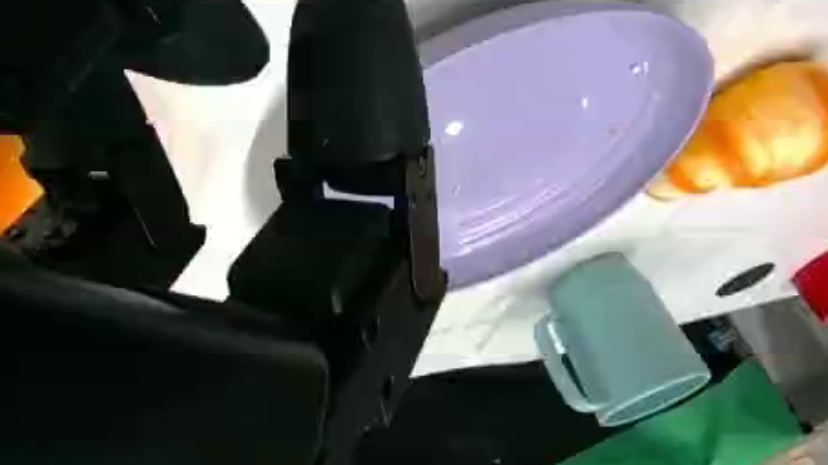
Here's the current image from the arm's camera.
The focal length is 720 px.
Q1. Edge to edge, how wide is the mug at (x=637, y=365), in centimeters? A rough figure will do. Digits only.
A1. 9

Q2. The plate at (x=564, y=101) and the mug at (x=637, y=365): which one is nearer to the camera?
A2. plate

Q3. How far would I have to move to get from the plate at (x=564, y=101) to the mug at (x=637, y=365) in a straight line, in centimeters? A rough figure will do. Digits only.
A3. 21

